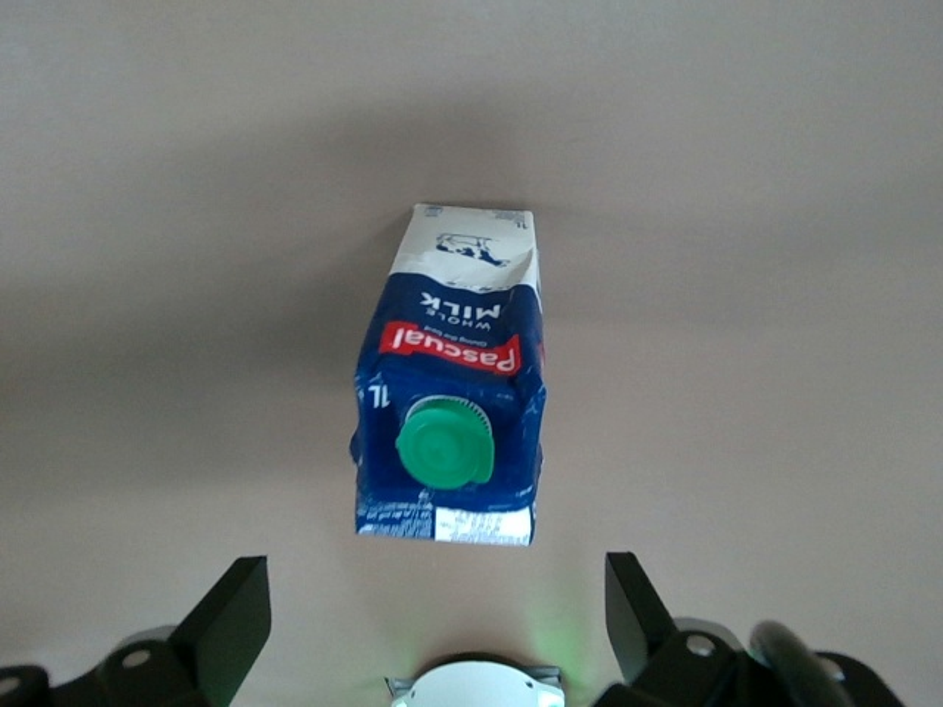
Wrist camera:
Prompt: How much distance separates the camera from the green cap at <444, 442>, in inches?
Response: around 7.9 inches

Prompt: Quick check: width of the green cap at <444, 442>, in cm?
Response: around 3.4 centimeters

